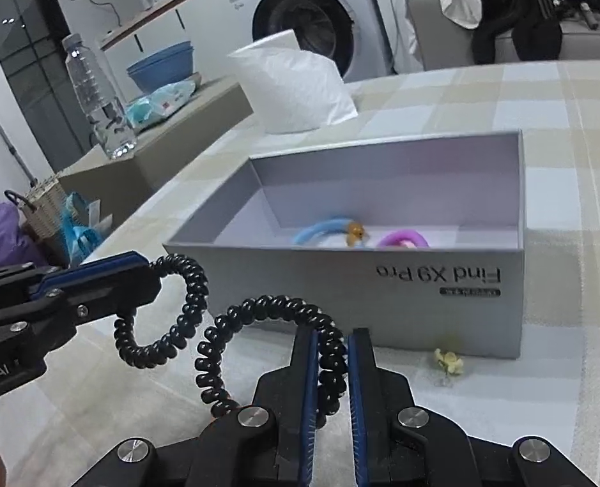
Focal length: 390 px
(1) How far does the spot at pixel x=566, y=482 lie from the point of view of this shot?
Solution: around 1.9 inches
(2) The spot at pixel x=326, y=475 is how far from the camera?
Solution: around 5.6 inches
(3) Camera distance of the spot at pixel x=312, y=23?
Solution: around 55.3 inches
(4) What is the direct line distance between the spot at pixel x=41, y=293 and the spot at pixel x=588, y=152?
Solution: around 14.2 inches
